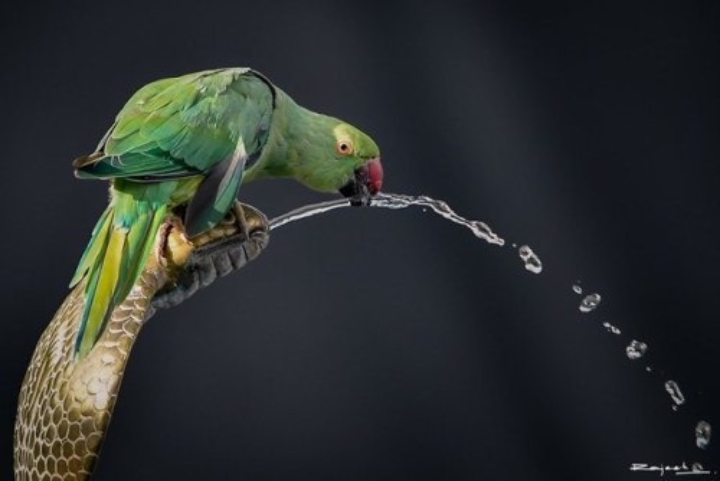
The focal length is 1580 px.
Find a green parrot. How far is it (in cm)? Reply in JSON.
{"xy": [203, 169], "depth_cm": 112.6}
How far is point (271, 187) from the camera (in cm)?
168.8
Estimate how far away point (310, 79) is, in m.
1.652
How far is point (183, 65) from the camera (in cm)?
161.1
